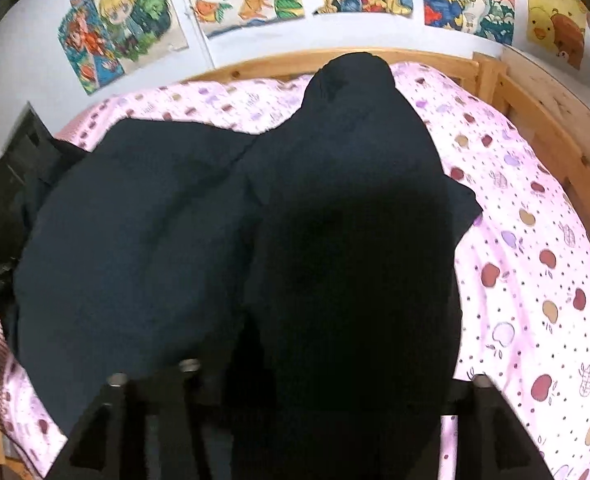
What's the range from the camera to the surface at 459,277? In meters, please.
In this image, the depth of the surface at 459,277 is roughly 0.16 m.

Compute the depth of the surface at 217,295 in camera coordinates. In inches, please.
The distance from the camera to the surface at 217,295 is 5 in.

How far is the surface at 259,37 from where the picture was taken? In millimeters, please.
The depth of the surface at 259,37 is 481 mm.

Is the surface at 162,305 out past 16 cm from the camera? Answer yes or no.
no

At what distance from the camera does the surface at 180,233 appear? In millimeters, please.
The surface at 180,233 sits 132 mm from the camera.

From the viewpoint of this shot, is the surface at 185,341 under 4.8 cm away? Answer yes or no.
no

